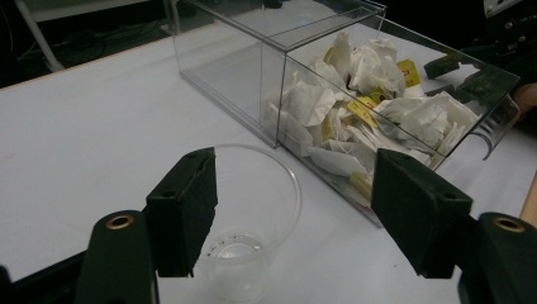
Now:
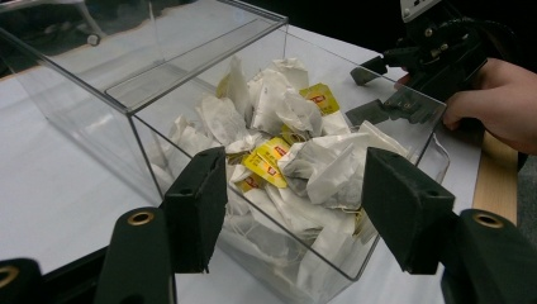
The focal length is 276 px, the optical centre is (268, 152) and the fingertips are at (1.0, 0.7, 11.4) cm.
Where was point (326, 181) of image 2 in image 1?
[415, 117]
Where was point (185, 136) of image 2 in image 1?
[299, 85]
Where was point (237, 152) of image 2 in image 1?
[340, 100]
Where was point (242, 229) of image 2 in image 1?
[345, 149]
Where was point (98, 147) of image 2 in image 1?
[219, 96]
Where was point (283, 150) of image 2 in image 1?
[372, 105]
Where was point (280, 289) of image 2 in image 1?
[363, 202]
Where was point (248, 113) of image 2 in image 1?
[346, 77]
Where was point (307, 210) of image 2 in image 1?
[393, 145]
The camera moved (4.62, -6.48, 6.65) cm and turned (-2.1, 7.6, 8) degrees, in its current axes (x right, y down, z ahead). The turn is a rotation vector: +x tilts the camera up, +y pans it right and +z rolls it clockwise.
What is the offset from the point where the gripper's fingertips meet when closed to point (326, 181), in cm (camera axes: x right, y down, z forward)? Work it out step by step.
Match in image 1: (415, 117)
Lens distortion: small
With the camera's turn undone = (415, 117) rotated by (2.1, -7.6, -8) degrees = (365, 92)
Shift in y = 92 − 181 = -89 px
Pixels from centre = 92 − 152 = -60 px
Depth = (focal length × move down − pixels from centre × move ahead) ÷ shift = (276 × (-6.48) − (-60) × 6.65) ÷ (-89) = (-1788.48 − (-399)) ÷ (-89) = -1389.48 ÷ (-89) = 15.6 cm
Right of the camera = (x − centre x) × depth ÷ focal length = (326 − 268) × 15.6 ÷ 276 = 3.3 cm
Down from the camera = (y − centre y) × depth ÷ focal length = (181 − 152) × 15.6 ÷ 276 = 1.6 cm
Offset = (right, down, depth) − fingertips = (3.3, 1.6, 15.6) − (1.0, 0.7, 11.4) = (2.3, 0.9, 4.2) cm
If I closed now, would that point be between the fingertips? no
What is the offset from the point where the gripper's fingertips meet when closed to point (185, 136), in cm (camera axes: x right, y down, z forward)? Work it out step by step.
Match in image 1: (299, 85)
Lens distortion: small
With the camera's turn undone = (299, 85) rotated by (2.1, -7.6, -8) degrees = (252, 73)
Shift in x = 252 − 185 = 67 px
Pixels from centre = 252 − 268 = -16 px
Depth = (focal length × move right − pixels from centre × move ahead) ÷ shift = (276 × 4.62 − (-16) × 6.65) ÷ 67 = (1275.12 − (-106.4)) ÷ 67 = 1381.52 ÷ 67 = 20.6 cm
Right of the camera = (x − centre x) × depth ÷ focal length = (185 − 268) × 20.6 ÷ 276 = -6.2 cm
Down from the camera = (y − centre y) × depth ÷ focal length = (136 − 152) × 20.6 ÷ 276 = -1.2 cm
Offset = (right, down, depth) − fingertips = (-6.2, -1.2, 20.6) − (1.0, 0.7, 11.4) = (-7.2, -1.9, 9.2) cm
If I closed now, would that point be between the fingertips? no
